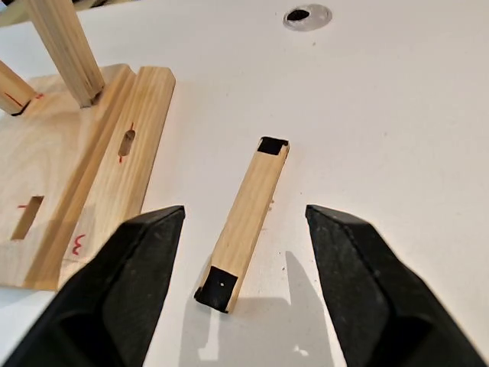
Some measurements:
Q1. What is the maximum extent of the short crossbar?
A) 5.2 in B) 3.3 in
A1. A) 5.2 in

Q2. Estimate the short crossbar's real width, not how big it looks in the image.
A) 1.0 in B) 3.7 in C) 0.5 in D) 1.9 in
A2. A) 1.0 in

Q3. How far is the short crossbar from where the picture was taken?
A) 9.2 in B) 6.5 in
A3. B) 6.5 in

